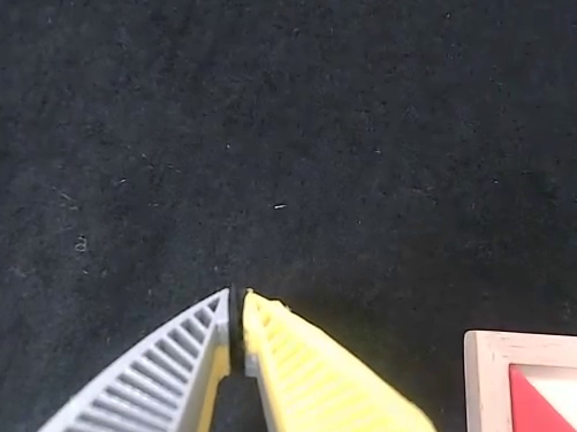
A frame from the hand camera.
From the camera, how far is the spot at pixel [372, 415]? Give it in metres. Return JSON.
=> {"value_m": 0.092}
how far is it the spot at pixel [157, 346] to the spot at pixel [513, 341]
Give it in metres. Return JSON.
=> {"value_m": 0.115}
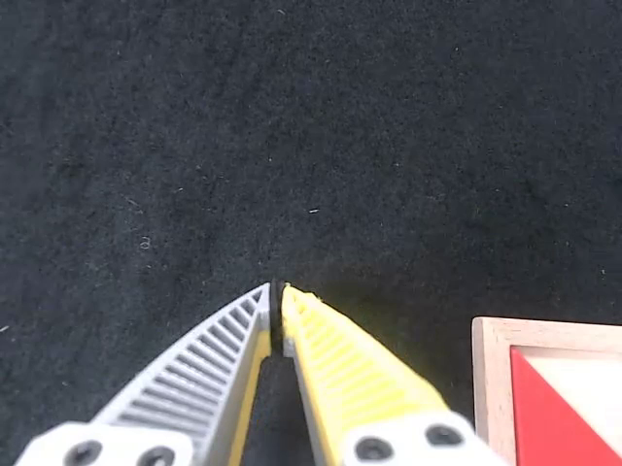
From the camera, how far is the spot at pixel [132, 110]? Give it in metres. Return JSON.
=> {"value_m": 0.182}
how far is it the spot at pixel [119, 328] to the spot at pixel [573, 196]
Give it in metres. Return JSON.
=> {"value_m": 0.193}
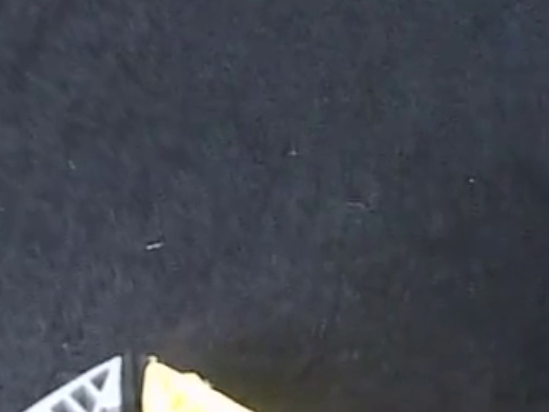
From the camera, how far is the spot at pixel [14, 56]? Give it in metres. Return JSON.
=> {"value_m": 0.186}
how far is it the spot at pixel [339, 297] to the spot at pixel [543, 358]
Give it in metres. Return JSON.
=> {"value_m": 0.048}
